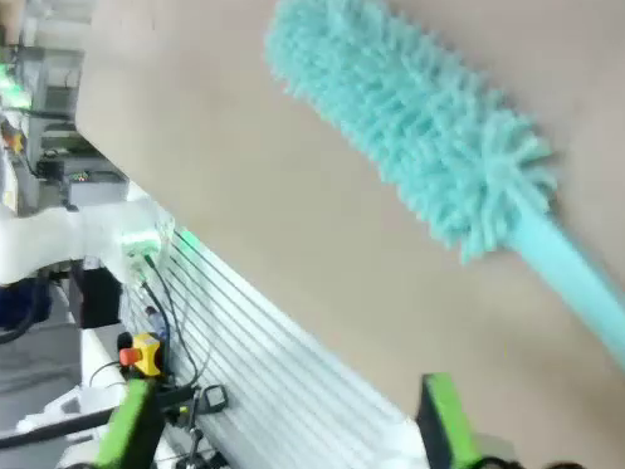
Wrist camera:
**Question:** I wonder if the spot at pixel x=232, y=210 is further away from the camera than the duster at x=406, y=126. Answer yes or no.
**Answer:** Yes

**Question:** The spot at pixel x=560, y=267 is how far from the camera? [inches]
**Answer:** Approximately 10.3 in

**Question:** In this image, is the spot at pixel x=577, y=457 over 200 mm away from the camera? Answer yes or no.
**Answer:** Yes

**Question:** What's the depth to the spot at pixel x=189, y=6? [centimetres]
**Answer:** Approximately 56.8 cm

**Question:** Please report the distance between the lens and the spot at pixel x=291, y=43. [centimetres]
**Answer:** Approximately 36.2 cm

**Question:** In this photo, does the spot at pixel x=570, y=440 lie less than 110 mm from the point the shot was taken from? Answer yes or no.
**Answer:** No

